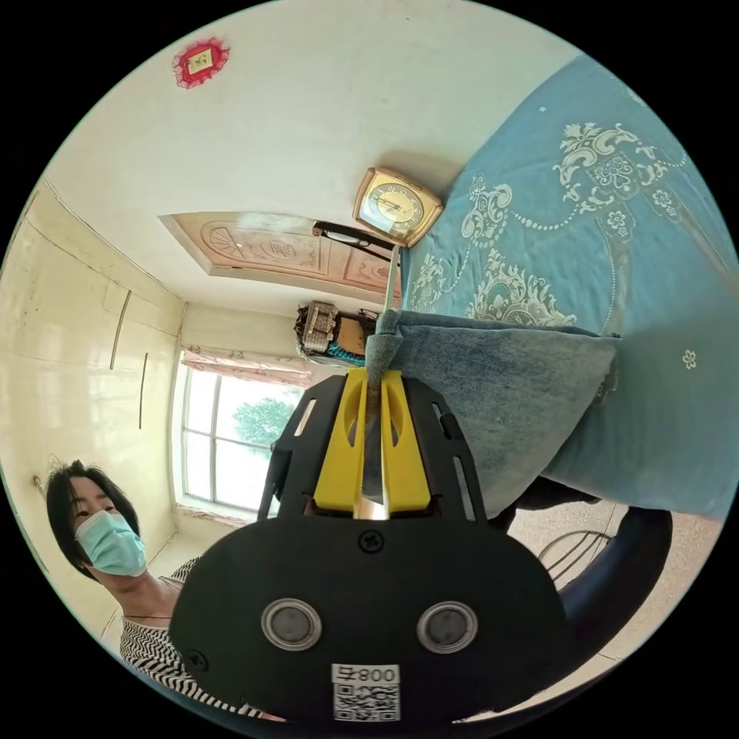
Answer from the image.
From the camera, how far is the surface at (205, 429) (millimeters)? 2811 millimeters
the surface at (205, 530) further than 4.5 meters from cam Nope
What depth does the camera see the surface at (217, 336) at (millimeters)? 2604 millimeters
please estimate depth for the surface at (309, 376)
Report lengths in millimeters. 2896 millimeters
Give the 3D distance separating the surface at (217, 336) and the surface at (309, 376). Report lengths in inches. 59.0 inches
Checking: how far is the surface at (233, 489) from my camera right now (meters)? 2.892 meters
